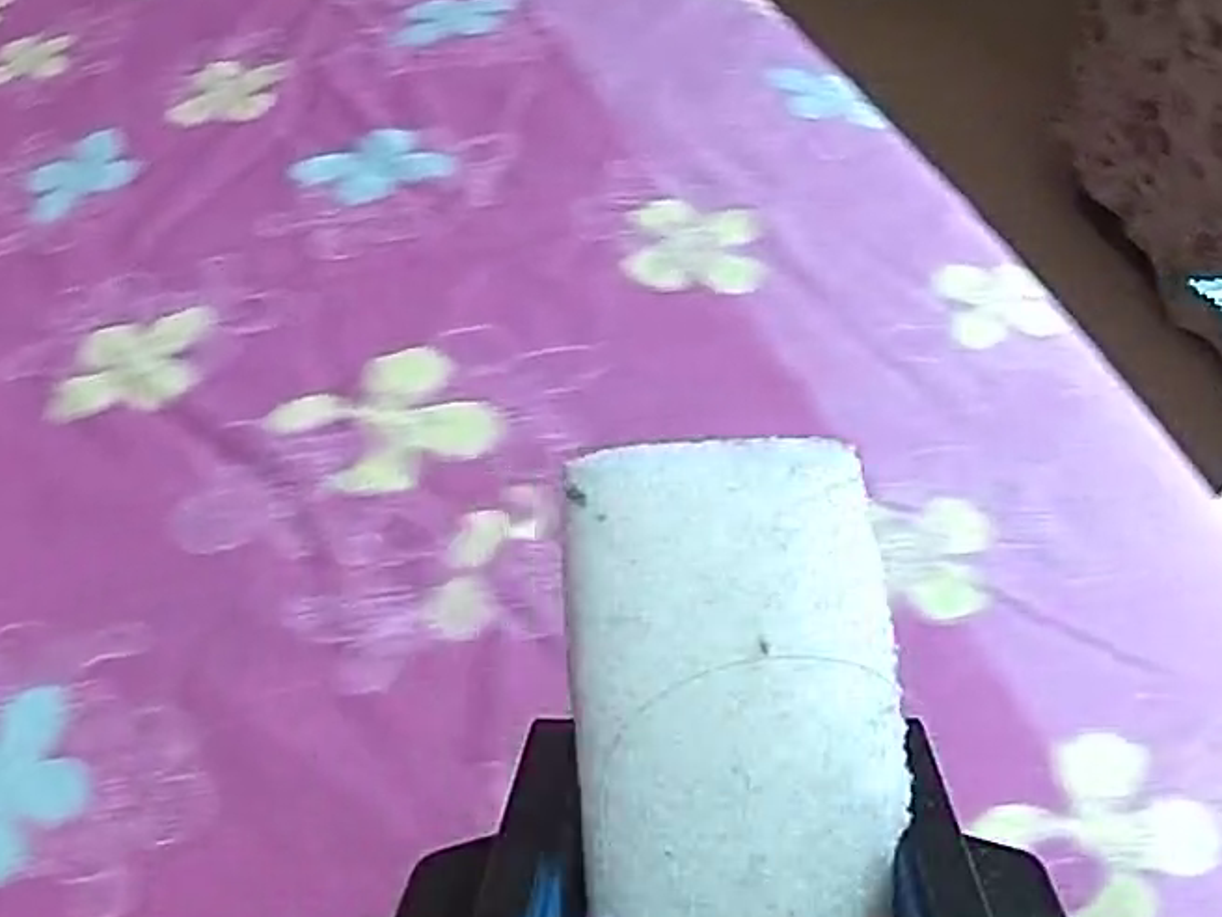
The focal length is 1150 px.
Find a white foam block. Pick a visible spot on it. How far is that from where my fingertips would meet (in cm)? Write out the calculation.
Where the fingertips would meet: pixel (710, 761), depth ≈ 13.1 cm
White foam block: pixel (731, 608), depth ≈ 10.2 cm
Forward = object depth − fingertip depth = 10.2 − 13.1 = -2.9 cm
Right of the fingertips ≈ 0.2 cm
Down from the fingertips ≈ -2.2 cm
Total distance = √(forward² + right² + down²) = √((-2.9)² + 0.2² + (-2.2)²) = 3.6 cm
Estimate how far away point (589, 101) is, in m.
0.339
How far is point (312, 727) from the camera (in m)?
0.201
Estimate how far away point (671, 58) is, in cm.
36.1
